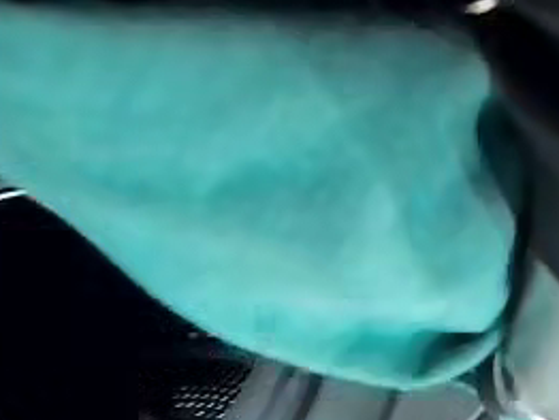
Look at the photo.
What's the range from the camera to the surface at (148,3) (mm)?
approximately 79 mm

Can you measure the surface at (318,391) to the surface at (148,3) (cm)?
approximately 25.2 cm

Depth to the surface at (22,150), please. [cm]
approximately 9.0 cm

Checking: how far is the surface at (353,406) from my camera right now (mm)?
approximately 296 mm

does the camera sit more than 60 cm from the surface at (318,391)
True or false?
false

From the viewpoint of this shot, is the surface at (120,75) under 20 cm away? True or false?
true

